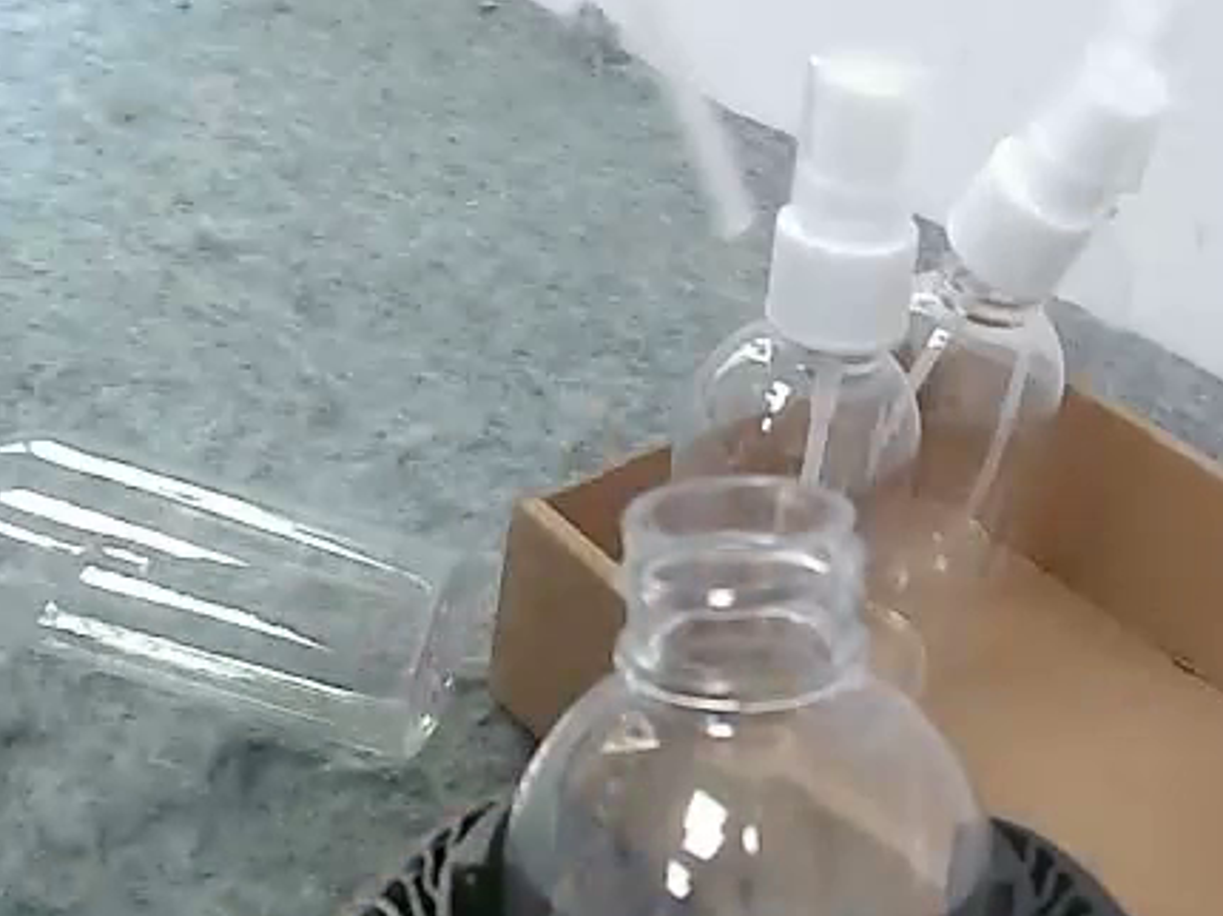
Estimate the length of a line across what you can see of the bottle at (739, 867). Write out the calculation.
True size ≈ 4.2 cm
Opposite edges: (507, 867), (985, 867)
Size in pixels = 985 - 507 = 478 px
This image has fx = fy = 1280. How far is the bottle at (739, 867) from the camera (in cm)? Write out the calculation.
Depth = focal length · true size / size in pixels = 1280 · 4.2 / 478 = 11.2 cm
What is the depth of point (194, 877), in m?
0.240
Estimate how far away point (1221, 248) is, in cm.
47.0
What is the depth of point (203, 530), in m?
0.312
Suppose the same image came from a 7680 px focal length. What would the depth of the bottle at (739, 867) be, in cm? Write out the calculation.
Depth = focal length · true size / size in pixels = 7680 · 4.2 / 478 = 67.5 cm
